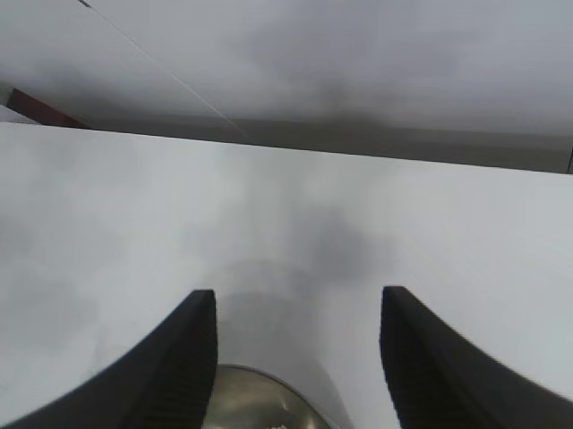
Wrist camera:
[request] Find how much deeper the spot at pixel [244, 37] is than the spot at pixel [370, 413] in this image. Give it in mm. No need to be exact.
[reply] 102mm
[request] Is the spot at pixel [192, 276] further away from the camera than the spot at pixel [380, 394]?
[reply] yes
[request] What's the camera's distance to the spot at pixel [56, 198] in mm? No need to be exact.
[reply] 578mm
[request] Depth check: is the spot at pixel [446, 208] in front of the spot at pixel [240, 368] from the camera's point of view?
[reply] no
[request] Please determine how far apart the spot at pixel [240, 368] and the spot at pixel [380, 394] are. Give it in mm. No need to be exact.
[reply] 117mm
